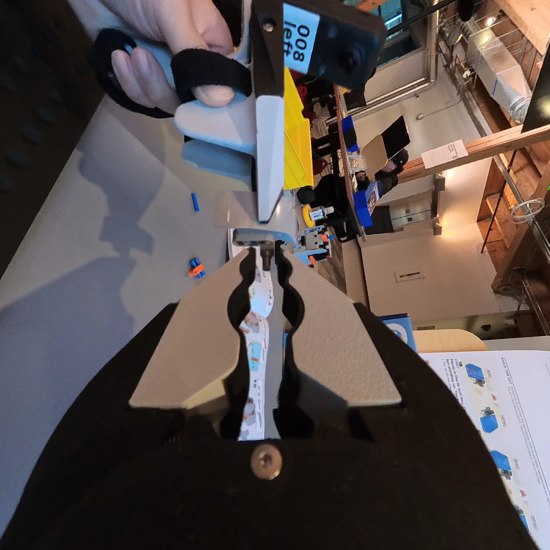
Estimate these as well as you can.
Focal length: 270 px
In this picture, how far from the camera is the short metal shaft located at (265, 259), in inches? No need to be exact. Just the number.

6

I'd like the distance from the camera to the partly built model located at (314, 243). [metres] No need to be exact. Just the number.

0.53

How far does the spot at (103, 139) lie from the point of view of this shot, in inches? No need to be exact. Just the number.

10

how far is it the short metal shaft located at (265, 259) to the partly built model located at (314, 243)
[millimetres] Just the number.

390

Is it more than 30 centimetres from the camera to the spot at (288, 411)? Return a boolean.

True

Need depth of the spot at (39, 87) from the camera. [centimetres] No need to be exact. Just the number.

19

